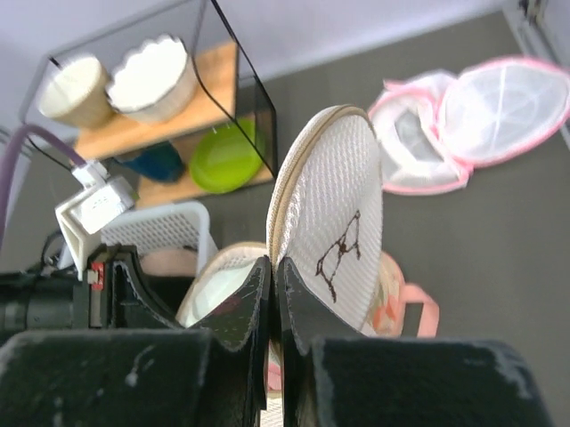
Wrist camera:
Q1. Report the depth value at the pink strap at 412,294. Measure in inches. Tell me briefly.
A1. Seen from the camera, the pink strap at 412,294 lies at a depth of 16.6 in.

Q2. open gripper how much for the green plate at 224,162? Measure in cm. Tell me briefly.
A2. The span of the green plate at 224,162 from edge to edge is 11.9 cm.

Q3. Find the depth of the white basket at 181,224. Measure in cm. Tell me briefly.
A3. From the viewpoint of this photo, the white basket at 181,224 is 53.2 cm away.

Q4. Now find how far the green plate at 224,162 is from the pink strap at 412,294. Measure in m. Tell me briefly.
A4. From the pink strap at 412,294 to the green plate at 224,162 it is 0.385 m.

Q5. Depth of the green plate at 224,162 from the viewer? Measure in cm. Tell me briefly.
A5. The distance from the camera to the green plate at 224,162 is 62.8 cm.

